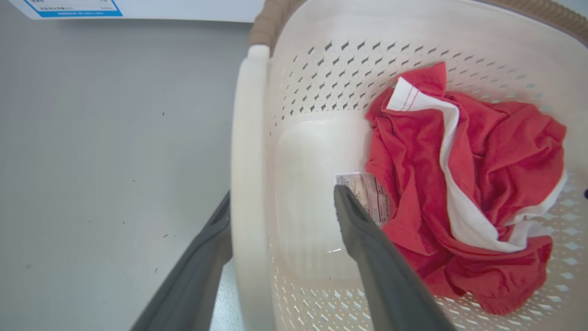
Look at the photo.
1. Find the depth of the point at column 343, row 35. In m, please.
0.153
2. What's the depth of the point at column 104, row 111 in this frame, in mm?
217
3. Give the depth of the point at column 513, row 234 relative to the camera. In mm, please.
180
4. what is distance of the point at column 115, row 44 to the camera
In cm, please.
22.5
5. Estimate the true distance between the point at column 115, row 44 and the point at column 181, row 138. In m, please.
0.119
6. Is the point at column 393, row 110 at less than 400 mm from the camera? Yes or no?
Yes.
